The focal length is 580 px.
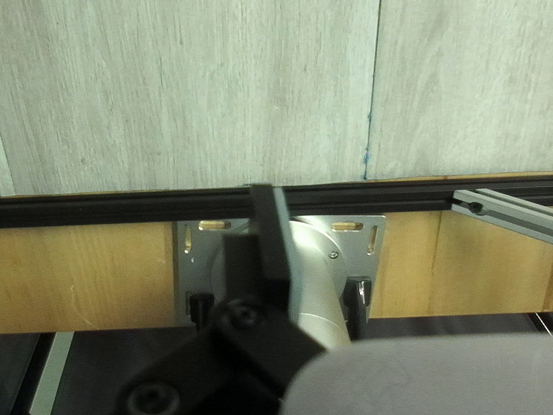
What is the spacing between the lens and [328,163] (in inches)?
19.82

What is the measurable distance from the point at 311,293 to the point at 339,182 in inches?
4.50

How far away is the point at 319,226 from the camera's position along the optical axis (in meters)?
0.532

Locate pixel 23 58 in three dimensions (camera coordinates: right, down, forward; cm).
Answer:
(-19.6, -11.7, 43.5)

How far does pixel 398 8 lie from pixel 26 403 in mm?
640

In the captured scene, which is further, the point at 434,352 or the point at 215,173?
the point at 215,173

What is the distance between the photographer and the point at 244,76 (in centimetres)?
45.9

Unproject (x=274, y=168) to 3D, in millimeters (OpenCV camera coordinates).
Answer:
(-3, -34, 502)

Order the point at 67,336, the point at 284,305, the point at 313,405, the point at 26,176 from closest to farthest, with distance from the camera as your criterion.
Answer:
the point at 313,405
the point at 284,305
the point at 26,176
the point at 67,336

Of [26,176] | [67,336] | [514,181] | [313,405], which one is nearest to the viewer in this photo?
[313,405]

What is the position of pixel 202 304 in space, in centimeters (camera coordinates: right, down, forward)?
(-7.2, 9.4, 55.8)

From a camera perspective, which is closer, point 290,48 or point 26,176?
point 290,48

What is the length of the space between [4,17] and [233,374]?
41.1 centimetres

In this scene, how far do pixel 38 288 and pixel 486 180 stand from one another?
0.421 metres

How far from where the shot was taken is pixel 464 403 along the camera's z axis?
7.6cm

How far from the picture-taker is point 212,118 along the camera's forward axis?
1.555 feet

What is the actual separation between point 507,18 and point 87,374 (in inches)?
26.00

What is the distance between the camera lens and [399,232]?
0.544 meters

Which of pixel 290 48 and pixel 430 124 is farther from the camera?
pixel 430 124

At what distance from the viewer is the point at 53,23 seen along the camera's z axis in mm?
424

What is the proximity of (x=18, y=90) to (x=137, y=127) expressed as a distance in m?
0.099

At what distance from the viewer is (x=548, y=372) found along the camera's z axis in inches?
3.18

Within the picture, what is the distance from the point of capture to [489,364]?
0.081m
